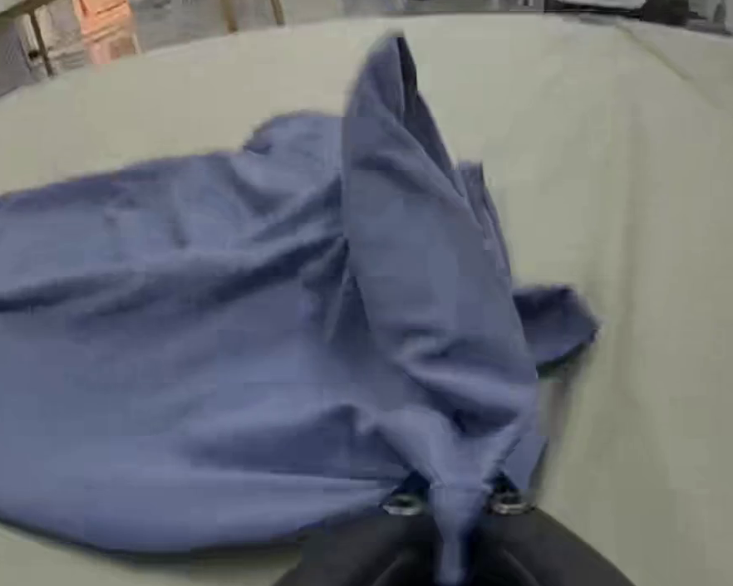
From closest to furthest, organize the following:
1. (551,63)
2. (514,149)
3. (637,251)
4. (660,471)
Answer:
(660,471), (637,251), (514,149), (551,63)

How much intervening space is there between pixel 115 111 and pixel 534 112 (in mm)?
587

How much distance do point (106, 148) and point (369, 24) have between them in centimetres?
51.6

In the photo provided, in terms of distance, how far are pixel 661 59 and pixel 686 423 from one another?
0.572 metres

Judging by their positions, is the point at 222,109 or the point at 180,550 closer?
the point at 180,550

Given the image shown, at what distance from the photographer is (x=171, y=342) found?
0.208 m

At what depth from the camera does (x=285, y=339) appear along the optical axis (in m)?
0.199

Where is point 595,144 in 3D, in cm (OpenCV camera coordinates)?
(18.6, -12.5, 34.5)

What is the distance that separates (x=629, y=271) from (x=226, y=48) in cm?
82.1

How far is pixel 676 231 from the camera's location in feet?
0.832

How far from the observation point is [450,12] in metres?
2.791

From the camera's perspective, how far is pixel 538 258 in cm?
25.7

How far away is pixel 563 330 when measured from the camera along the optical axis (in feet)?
0.687

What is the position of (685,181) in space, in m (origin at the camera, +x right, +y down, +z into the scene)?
(0.237, -0.085, 0.291)

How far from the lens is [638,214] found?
0.887 feet

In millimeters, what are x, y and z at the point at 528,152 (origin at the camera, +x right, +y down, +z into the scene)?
(126, -112, 346)

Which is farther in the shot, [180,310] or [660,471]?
[180,310]

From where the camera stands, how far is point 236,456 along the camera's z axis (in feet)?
0.577

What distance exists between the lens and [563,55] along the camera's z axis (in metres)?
0.534

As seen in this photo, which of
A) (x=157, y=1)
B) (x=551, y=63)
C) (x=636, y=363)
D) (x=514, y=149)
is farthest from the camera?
(x=157, y=1)

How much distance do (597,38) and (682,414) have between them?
2.133ft

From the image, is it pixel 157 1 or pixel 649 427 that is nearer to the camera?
pixel 649 427

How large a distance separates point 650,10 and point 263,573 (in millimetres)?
2372
